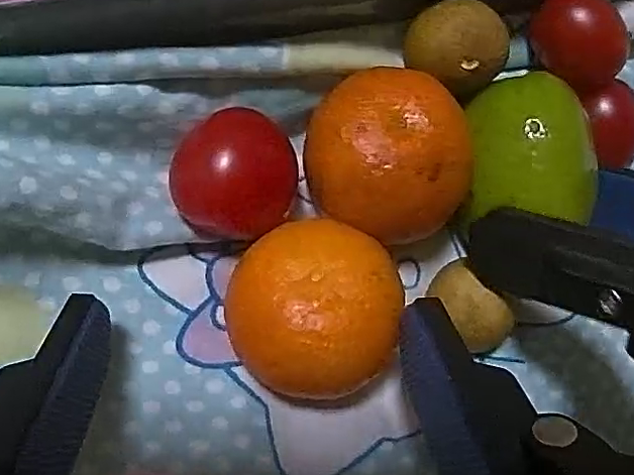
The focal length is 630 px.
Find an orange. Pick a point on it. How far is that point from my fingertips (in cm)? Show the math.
Where the fingertips would meet: pixel (259, 311), depth ≈ 13.1 cm
Orange: pixel (315, 293), depth ≈ 11.7 cm
Ahead = object depth − fingertip depth = 11.7 − 13.1 = -1.4 cm
Right of the fingertips ≈ 1.1 cm
Down from the fingertips ≈ -0.7 cm
Total distance = √(ahead² + right² + down²) = √((-1.4)² + 1.1² + (-0.7)²) = 1.9 cm
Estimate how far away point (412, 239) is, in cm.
14.0
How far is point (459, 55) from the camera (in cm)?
14.3
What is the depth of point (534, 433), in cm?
7.4
